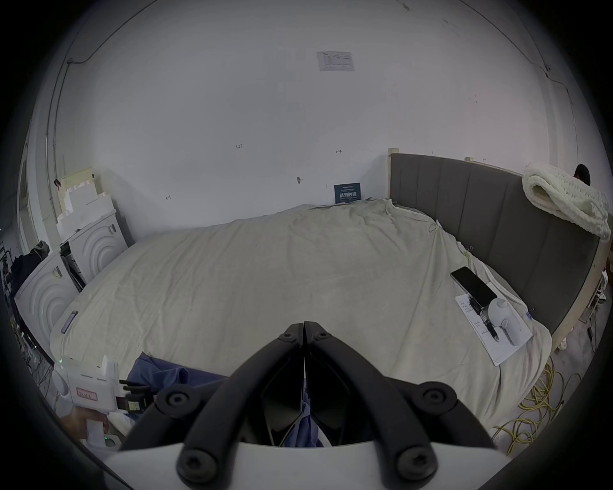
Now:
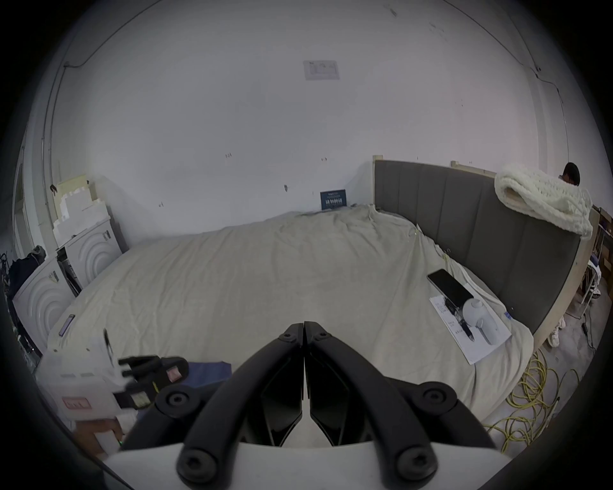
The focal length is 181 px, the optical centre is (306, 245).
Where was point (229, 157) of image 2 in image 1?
[240, 148]
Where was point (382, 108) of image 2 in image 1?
[397, 101]
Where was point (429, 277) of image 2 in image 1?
[453, 274]
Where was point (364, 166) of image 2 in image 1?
[379, 159]
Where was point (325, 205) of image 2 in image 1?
[339, 198]
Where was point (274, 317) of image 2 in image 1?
[292, 316]
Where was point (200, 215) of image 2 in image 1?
[209, 208]
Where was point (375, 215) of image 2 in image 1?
[393, 210]
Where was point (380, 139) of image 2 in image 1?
[395, 133]
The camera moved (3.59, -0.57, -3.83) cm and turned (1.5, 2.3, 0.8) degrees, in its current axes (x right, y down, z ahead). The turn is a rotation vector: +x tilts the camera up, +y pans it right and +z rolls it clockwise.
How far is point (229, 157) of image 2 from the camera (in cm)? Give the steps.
Match in image 1: (240, 148)
Lens distortion: too large to triangulate
Depth ≈ 101.9 cm
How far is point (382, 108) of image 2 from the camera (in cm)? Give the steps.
Match in image 1: (397, 101)
Lens distortion: too large to triangulate
Depth ≈ 94.9 cm
